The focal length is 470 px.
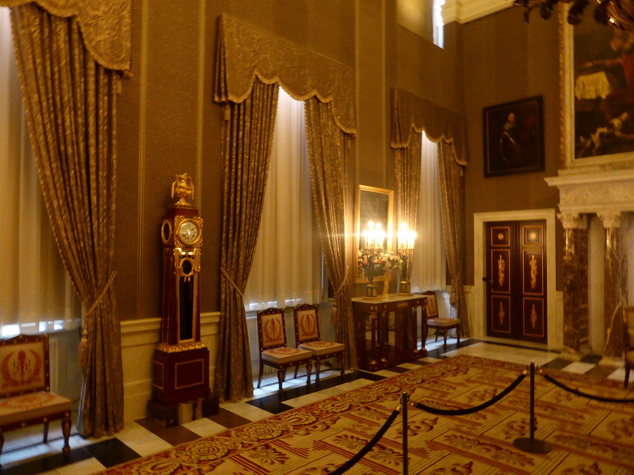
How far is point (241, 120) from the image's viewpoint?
547cm

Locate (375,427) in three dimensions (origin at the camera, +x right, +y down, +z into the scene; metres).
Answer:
(0.54, 1.76, 4.39)

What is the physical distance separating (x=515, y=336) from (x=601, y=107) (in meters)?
4.15

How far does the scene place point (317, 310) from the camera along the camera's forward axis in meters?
6.34

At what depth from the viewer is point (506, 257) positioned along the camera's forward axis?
348 inches

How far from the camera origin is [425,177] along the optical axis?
8906mm

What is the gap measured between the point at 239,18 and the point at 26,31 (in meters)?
2.41

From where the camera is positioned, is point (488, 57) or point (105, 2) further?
point (488, 57)

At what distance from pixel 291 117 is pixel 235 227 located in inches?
75.8

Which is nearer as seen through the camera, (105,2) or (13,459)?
(13,459)

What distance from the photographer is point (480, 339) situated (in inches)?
352

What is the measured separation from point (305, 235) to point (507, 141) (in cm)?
470

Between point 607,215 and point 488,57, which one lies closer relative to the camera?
point 607,215

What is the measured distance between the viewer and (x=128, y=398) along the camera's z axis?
455 centimetres

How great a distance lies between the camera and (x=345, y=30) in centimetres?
703

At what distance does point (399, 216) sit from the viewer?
785 centimetres

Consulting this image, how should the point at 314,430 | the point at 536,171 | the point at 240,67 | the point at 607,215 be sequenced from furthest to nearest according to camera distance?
the point at 536,171
the point at 607,215
the point at 240,67
the point at 314,430

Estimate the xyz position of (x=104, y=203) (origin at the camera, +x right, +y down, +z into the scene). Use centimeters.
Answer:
(-195, -31, 434)

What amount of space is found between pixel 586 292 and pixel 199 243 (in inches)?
247

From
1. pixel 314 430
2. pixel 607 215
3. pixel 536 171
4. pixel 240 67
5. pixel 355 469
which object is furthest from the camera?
pixel 536 171

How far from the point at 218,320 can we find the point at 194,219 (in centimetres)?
124

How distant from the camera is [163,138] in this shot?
4.91 m

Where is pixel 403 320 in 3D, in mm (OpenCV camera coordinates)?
(1328, 1271, 7238)
